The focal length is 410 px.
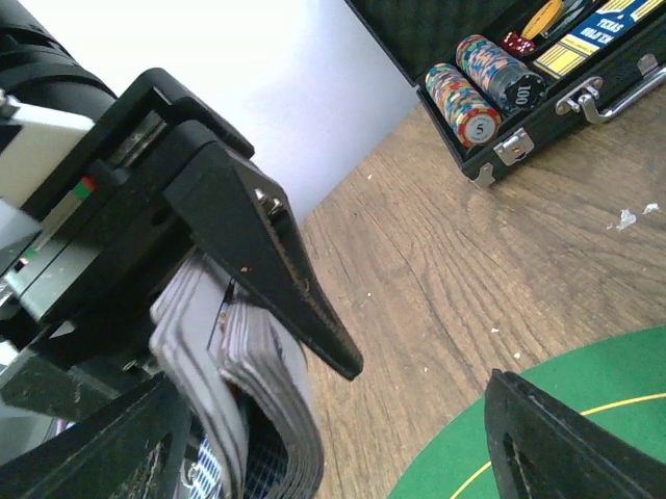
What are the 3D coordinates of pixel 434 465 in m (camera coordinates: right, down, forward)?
(0.070, 0.146, 0.272)

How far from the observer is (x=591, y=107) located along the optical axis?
0.304 metres

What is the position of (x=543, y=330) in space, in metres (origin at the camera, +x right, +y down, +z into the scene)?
(0.142, 0.054, 0.269)

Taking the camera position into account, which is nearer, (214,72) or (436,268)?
(436,268)

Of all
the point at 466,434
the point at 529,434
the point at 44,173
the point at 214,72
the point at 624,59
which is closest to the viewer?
the point at 529,434

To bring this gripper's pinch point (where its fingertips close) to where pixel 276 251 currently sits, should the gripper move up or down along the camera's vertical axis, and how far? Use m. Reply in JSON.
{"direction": "up", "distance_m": 0.034}

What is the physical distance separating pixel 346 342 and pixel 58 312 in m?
0.084

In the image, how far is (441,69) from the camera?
463mm

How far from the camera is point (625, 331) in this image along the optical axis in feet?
0.769

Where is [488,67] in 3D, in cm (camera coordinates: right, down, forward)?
(15.2, -17.6, 38.7)

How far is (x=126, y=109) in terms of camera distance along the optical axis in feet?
0.350

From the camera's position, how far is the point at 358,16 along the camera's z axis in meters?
0.493

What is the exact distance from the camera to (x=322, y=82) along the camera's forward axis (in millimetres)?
581

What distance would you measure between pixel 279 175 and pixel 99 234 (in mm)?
554

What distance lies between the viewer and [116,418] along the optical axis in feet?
0.225

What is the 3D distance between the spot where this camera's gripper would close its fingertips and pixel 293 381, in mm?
12

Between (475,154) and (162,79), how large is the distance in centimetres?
29.3

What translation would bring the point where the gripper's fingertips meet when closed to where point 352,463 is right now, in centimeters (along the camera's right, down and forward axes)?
(1.5, 13.7, 22.8)

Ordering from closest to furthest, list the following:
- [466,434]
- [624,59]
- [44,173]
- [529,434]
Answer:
[529,434] < [44,173] < [466,434] < [624,59]

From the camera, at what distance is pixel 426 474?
0.895 ft

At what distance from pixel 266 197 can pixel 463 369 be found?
22.3 centimetres

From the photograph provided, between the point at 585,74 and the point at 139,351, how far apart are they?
0.348 meters

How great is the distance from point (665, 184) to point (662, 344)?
0.111m

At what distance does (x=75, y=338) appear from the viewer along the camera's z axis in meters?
0.123

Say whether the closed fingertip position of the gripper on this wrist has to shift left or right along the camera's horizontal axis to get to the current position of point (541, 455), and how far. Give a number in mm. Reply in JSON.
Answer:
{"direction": "right", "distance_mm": 34}

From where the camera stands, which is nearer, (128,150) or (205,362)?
(205,362)

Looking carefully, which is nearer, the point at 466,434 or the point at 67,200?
the point at 67,200
